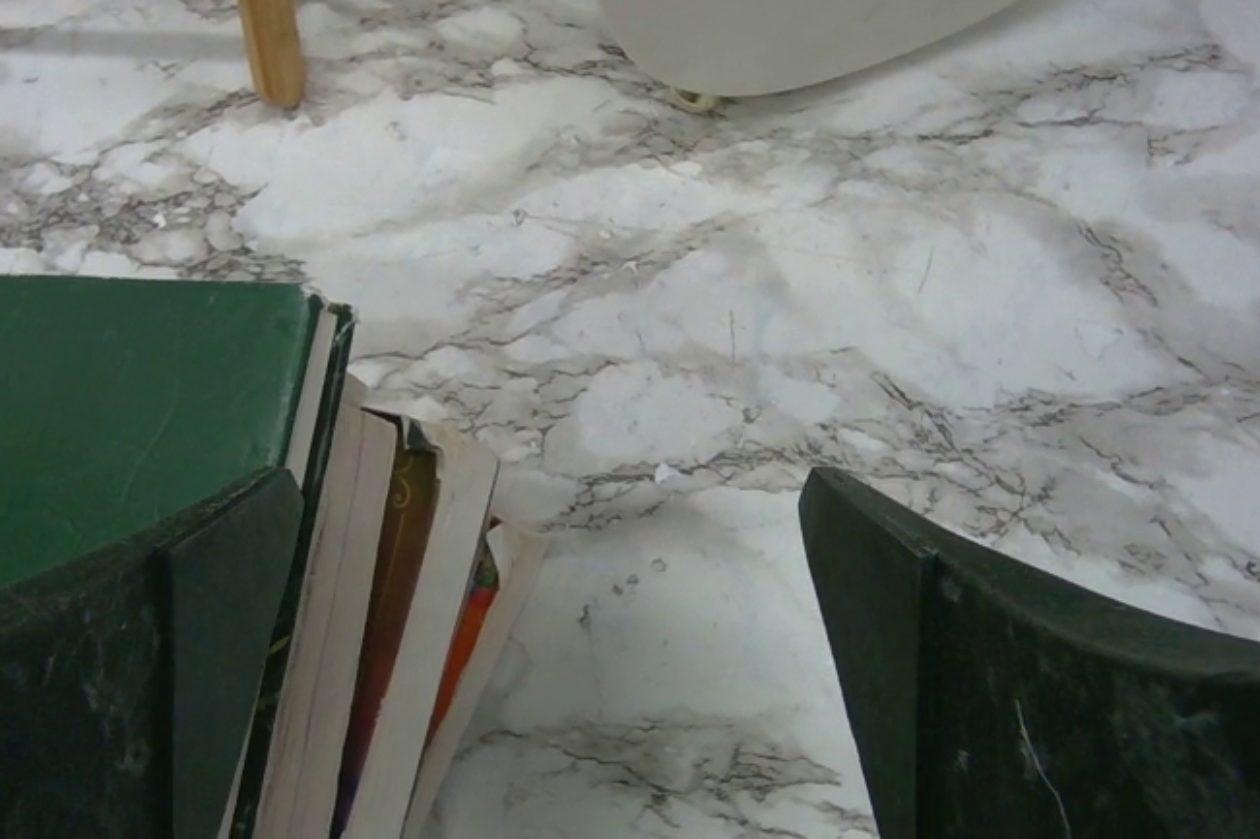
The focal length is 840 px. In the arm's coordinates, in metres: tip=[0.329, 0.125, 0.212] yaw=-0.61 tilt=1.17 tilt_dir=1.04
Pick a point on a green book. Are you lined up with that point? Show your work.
Green book: pixel (2, 417)
Going straight down, the gripper lands at: (653, 560)
Error right in the picture ≈ -0.118 m
Error up in the picture ≈ 0.019 m
Picture right, in the arm's axes = (cos(yaw), sin(yaw)) = (cos(-0.61), sin(-0.61)) = (0.820, -0.573)
Picture up, in the arm's axes = (-sin(yaw), cos(yaw)) = (0.573, 0.820)
Move = error right × picture right + error up × picture up = -0.118 × (0.820, -0.573) + 0.019 × (0.573, 0.820) = (-0.086, 0.083) m
New position = tip + move = (0.329, 0.125) + (-0.086, 0.083) = (0.243, 0.208) m
Distance to move = √((-0.086)² + 0.083²) = 0.120 m
Lined up (within 0.02 m)? 0.120 ≥ 0.02, so no
